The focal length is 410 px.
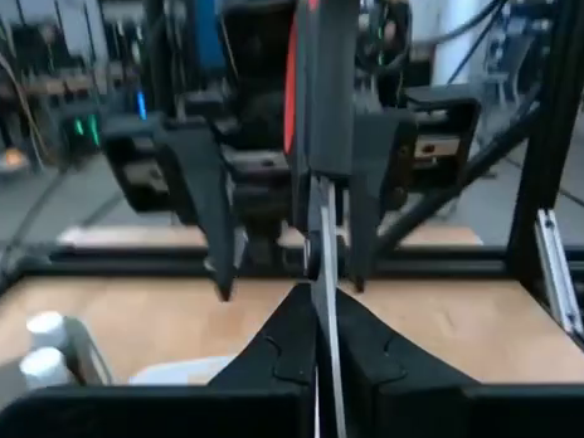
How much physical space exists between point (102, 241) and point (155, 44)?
513mm

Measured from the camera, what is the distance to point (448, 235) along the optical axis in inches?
27.28

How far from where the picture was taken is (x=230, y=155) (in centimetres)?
21.0

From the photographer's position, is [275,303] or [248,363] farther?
[275,303]

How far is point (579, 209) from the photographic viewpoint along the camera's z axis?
2901 mm

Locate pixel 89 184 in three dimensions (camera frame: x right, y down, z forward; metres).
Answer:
(-1.832, -0.314, 3.594)

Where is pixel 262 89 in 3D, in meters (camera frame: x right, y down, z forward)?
(-0.015, -0.065, 0.207)

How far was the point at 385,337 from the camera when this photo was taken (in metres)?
0.074

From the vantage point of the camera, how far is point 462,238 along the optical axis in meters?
0.681

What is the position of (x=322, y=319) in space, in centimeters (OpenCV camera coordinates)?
(0.6, 2.1, 8.5)

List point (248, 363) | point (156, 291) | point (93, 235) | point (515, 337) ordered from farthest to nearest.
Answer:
point (93, 235) > point (156, 291) > point (515, 337) > point (248, 363)

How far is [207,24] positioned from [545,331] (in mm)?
767

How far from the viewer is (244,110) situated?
209mm

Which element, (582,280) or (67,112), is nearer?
(582,280)

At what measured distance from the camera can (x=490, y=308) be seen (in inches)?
20.40

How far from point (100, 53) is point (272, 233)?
207.39 inches

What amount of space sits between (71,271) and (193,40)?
0.512m

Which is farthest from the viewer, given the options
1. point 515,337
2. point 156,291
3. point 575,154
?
point 575,154

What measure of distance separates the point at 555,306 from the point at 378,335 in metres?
0.528

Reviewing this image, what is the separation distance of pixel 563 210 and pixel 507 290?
2.815m

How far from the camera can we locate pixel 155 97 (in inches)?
38.01

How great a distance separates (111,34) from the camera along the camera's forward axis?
4885mm

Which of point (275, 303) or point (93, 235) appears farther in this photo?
point (93, 235)
